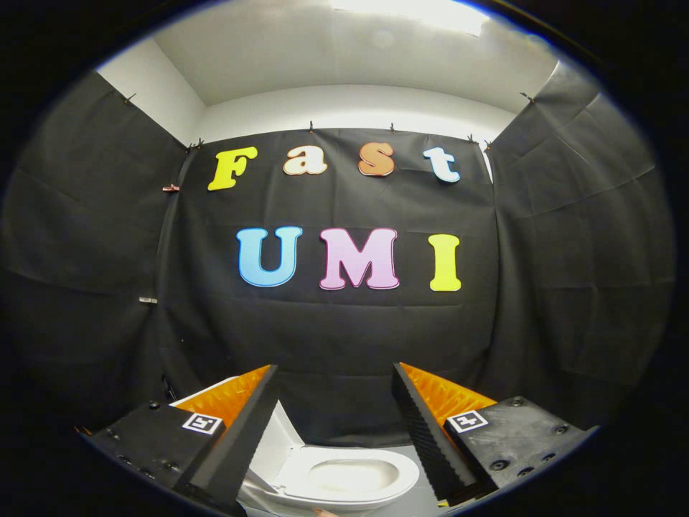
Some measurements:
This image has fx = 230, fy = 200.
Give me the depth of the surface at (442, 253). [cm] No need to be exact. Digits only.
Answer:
107
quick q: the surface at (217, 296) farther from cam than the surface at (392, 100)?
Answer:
Nope.
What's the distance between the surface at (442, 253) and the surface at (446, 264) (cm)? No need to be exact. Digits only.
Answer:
7
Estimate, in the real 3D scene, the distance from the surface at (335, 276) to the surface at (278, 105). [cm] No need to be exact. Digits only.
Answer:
178
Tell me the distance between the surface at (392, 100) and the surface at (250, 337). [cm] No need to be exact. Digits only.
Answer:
220
